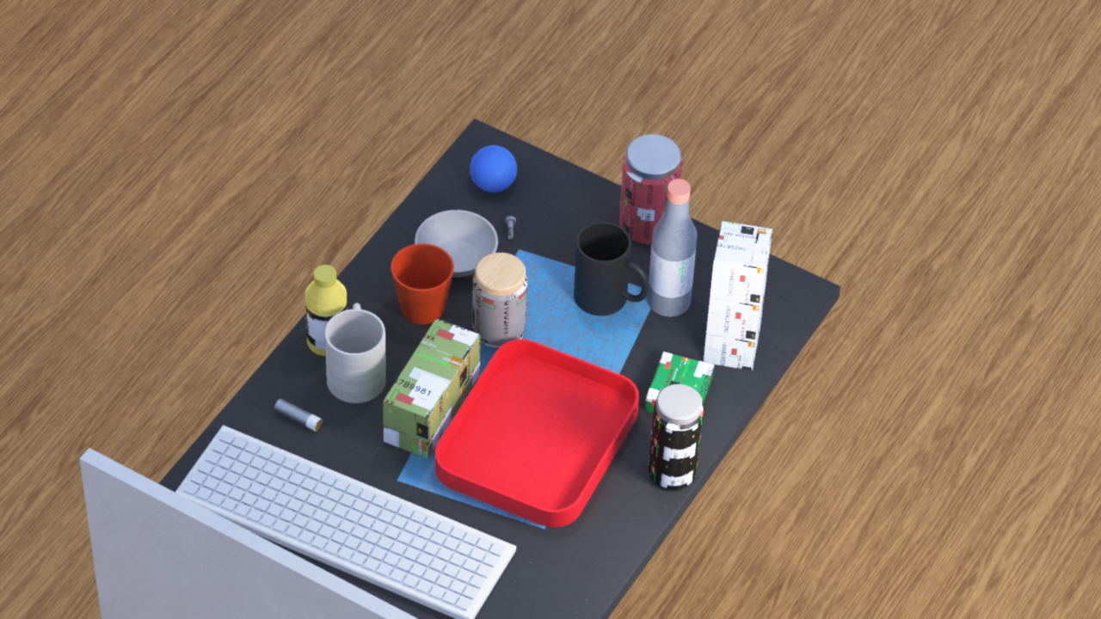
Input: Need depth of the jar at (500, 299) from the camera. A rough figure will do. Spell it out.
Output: Fourteen feet.
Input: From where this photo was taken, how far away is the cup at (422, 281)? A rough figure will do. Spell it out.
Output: Fourteen feet.
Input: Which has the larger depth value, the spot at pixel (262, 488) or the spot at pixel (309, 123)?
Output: The spot at pixel (309, 123).
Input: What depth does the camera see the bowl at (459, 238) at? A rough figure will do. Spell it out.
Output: Fifteen feet.
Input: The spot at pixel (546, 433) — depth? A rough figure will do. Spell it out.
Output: Fourteen feet.
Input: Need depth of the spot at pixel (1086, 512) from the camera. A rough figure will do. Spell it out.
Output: Seventeen feet.
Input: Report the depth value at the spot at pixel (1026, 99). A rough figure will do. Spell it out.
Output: Nineteen feet.
